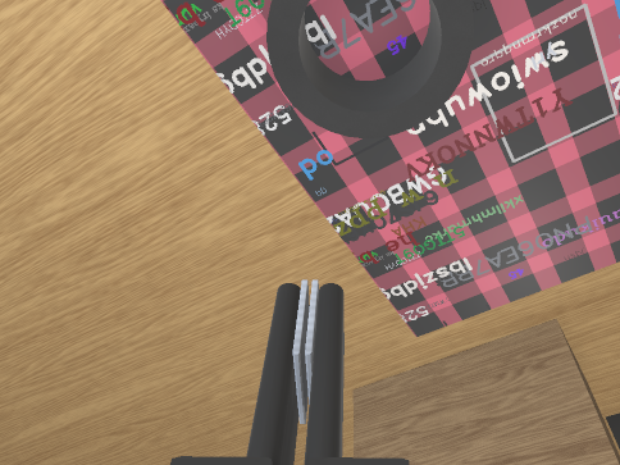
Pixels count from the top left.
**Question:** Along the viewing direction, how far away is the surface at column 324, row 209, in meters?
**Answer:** approx. 0.40 m

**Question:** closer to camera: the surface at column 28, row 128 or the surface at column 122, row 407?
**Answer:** the surface at column 28, row 128

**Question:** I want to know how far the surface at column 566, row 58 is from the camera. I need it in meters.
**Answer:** approx. 0.32 m

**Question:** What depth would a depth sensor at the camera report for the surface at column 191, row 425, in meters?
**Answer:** approx. 2.25 m

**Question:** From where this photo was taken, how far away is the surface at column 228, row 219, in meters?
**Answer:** approx. 1.55 m

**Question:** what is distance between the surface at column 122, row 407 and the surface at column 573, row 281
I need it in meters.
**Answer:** approx. 1.84 m

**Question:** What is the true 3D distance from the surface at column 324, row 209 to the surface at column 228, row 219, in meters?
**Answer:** approx. 1.18 m

